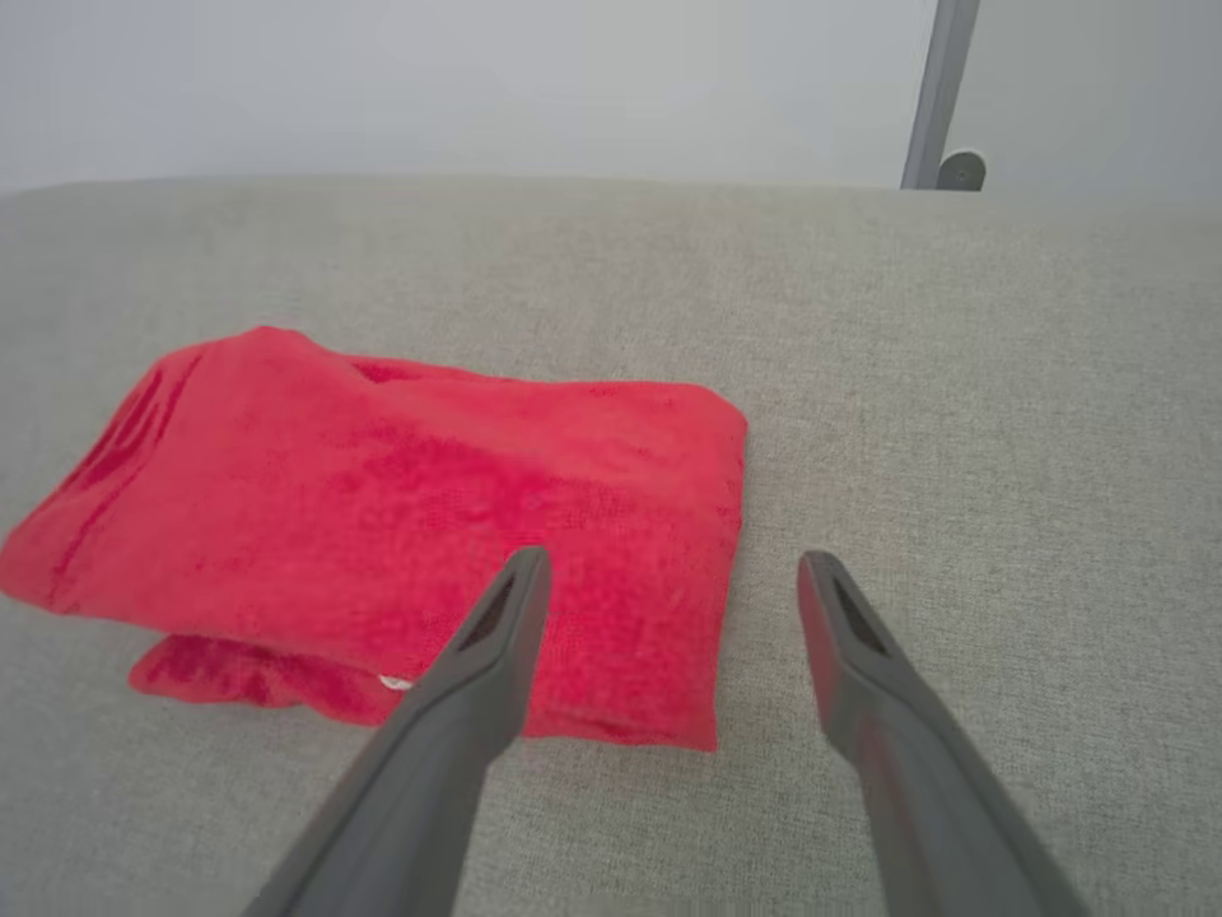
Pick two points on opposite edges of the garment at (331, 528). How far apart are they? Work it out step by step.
Real span ≈ 23.3 cm
Opposite edges: (54, 491), (729, 582)
Span in pixels = √((729 - 54)² + (582 - 491)²) = 681 px
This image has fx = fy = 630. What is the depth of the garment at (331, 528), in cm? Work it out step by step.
Distance from the camera = focal length × real span / span in pixels = 630 × 23.3 / 681 = 21.6 cm
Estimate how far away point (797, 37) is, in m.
0.516
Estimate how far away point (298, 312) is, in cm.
33.3
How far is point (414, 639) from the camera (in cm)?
18.2
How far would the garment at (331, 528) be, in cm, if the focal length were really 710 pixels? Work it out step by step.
Distance from the camera = focal length × real span / span in pixels = 710 × 23.3 / 681 = 24.3 cm
